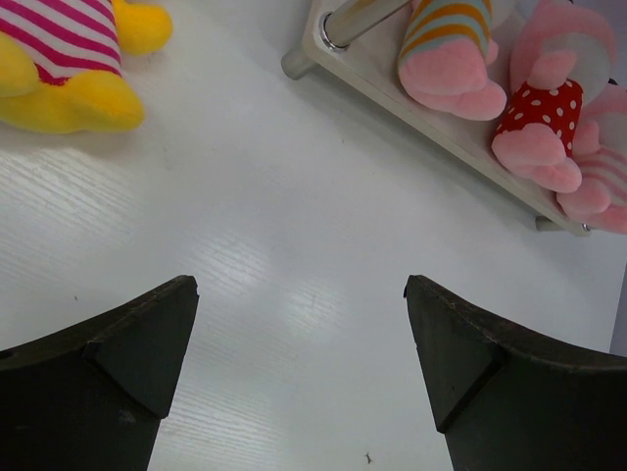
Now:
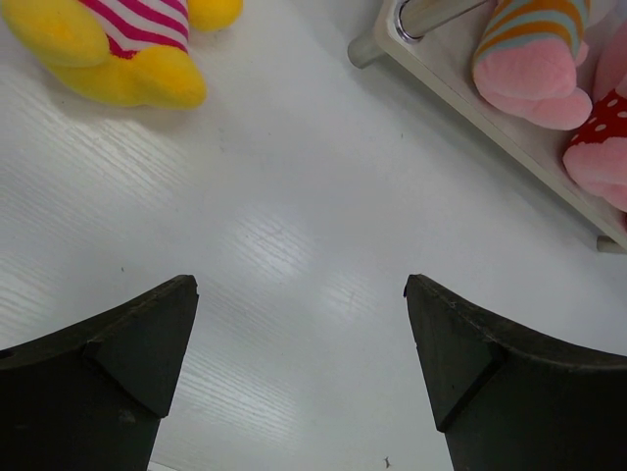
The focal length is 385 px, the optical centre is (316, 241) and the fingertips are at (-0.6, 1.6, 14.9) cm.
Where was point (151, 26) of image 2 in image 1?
[81, 52]
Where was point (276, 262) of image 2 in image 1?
[234, 273]
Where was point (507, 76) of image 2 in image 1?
[429, 75]
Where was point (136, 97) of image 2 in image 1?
[72, 123]
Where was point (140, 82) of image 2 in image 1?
[75, 108]
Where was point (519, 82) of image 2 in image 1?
[440, 80]
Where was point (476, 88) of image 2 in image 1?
[404, 89]
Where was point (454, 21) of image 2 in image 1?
[374, 28]
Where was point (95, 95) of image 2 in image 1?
[28, 124]
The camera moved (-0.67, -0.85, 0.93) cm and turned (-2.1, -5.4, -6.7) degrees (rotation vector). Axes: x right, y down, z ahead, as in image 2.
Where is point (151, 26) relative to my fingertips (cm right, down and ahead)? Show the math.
Same point in image 1: (81, 52)
Lens distortion: small
Corrected for the turn = (81, 52) rotated by (2.1, 5.4, 6.7) degrees = (147, 20)
Parallax in y = 20 − 26 = -6 px, too small to triangulate
Estimated depth ≈ 20.2 cm
Right of the camera ≈ -8.8 cm
Down from the camera ≈ -11.4 cm
Offset = (right, down, depth) − fingertips = (-8.8, -11.4, 20.2) − (-0.6, 1.6, 14.9) = (-8.2, -13.0, 5.3) cm
Between the fingers? no
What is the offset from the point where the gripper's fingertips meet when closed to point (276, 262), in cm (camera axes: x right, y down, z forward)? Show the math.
Same point in image 1: (234, 273)
Lens distortion: small
Corrected for the turn = (234, 273) rotated by (2.1, 5.4, 6.7) degrees = (269, 251)
Parallax in y = 251 − 262 = -11 px
Pixels from centre = 251 − 241 = 10 px
Depth = (focal length × move down − pixels from centre × move ahead) / parallax = (385 × (-0.85) − 10 × 0.93) / (-11) = (-327.25 − 9.3) / (-11) = -336.55 / (-11) = 30.6 cm
Right of the camera = (x − centre x) × depth / focal length = (276 − 316) × 30.6 / 385 = -3.2 cm
Down from the camera = (y − centre y) × depth / focal length = (262 − 241) × 30.6 / 385 = 1.7 cm
Offset = (right, down, depth) − fingertips = (-3.2, 1.7, 30.6) − (-0.6, 1.6, 14.9) = (-2.6, 0.1, 15.7) cm
Between the fingers? no
